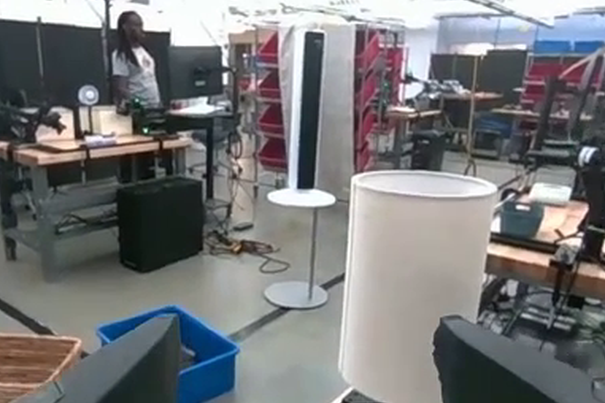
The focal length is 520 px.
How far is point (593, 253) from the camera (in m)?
1.637
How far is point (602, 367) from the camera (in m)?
2.329
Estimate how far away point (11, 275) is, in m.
3.480
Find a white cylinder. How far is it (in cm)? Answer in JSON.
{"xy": [418, 234], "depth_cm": 51.4}
